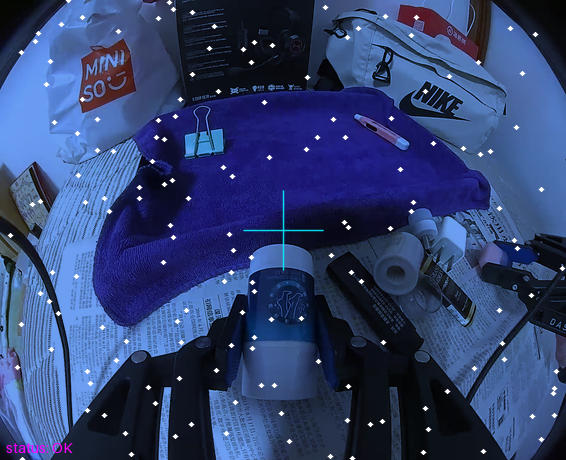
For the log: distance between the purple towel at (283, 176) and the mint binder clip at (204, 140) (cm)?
9.2 centimeters
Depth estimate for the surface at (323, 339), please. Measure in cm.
8.5 centimeters
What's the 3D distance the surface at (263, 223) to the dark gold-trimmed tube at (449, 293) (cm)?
13.8 centimeters
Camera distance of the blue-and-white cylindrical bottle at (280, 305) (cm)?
9.2 centimeters
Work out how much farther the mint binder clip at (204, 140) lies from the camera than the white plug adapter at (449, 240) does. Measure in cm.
6.4 centimeters
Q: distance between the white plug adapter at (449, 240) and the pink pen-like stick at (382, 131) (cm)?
17.7 centimeters
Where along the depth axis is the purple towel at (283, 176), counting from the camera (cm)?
18.1 centimeters
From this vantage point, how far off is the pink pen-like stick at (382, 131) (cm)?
23.0 centimeters
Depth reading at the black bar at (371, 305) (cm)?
11.6 centimeters
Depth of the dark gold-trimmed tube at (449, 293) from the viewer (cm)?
11.8 centimeters
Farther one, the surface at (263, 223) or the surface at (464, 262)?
The surface at (464, 262)
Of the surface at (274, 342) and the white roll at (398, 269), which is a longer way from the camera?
The white roll at (398, 269)
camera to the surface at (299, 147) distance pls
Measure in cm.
20.8 centimeters
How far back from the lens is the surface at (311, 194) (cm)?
17.1 centimeters
